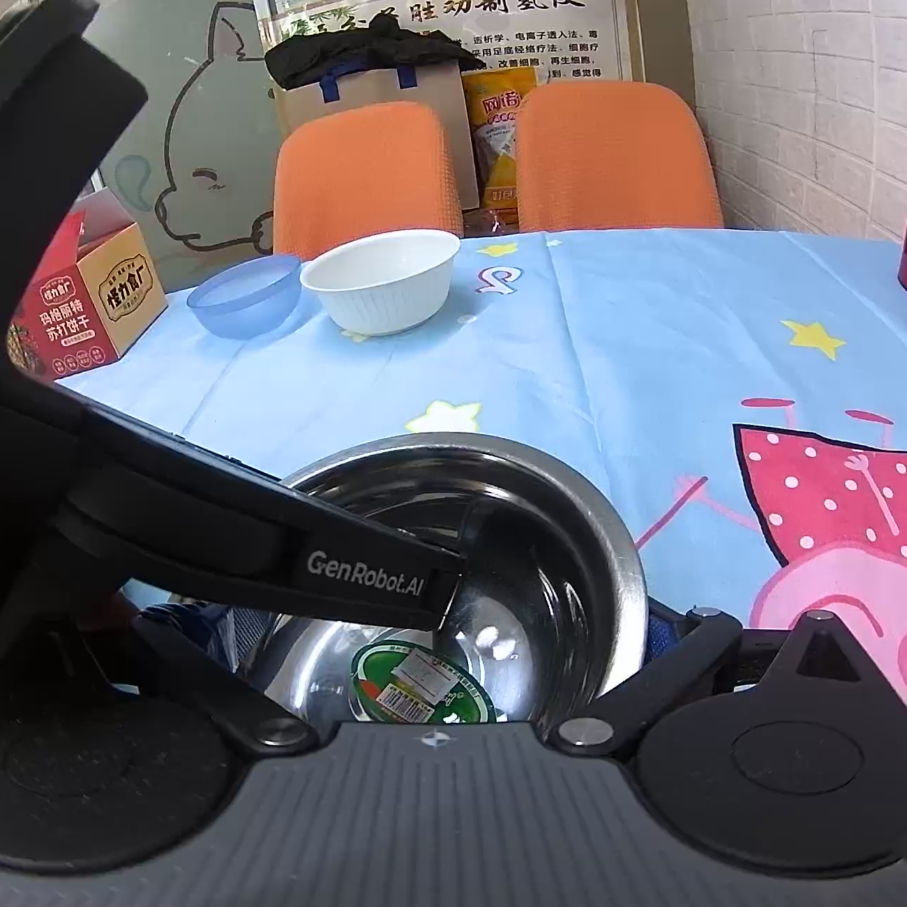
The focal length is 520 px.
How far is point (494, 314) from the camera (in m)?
0.35
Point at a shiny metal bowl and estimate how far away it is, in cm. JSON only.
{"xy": [548, 621], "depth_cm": 13.9}
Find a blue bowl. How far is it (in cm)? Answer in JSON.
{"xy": [246, 301], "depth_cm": 36.0}
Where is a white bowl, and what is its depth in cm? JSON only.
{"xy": [362, 303], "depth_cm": 32.4}
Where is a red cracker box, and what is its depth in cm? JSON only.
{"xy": [95, 294], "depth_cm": 39.9}
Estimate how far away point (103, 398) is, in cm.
38.0
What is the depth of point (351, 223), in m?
0.88
